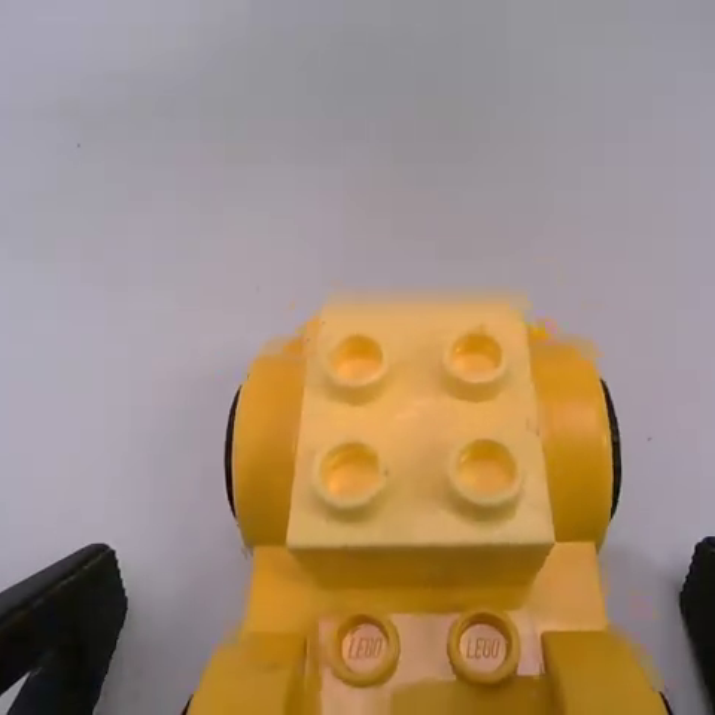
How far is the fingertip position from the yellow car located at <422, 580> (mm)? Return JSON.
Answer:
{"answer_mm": 19}
